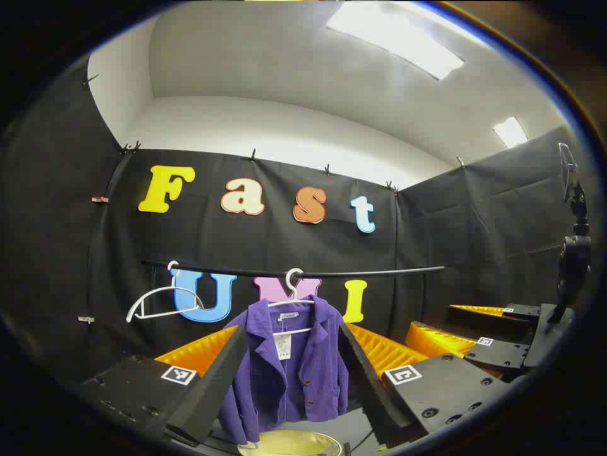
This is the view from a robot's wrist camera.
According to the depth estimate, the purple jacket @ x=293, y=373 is 0.43 meters from the camera.
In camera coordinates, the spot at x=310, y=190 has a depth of 1.23 meters.
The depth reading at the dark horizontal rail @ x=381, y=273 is 0.48 meters.
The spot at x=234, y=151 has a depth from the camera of 1.18 meters.
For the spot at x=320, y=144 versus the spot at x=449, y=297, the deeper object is the spot at x=320, y=144.
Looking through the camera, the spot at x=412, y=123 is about 1.94 meters away.
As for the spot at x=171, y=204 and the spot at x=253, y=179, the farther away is the spot at x=253, y=179.
